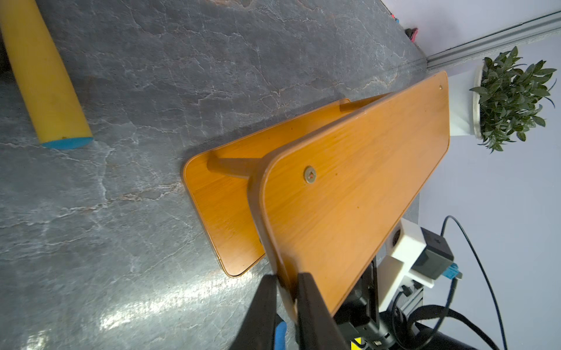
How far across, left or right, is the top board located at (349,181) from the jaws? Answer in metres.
right 0.040 metres

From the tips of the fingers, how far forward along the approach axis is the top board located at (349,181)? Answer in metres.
0.040 metres

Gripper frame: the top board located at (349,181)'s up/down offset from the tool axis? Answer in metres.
up 0.031 metres

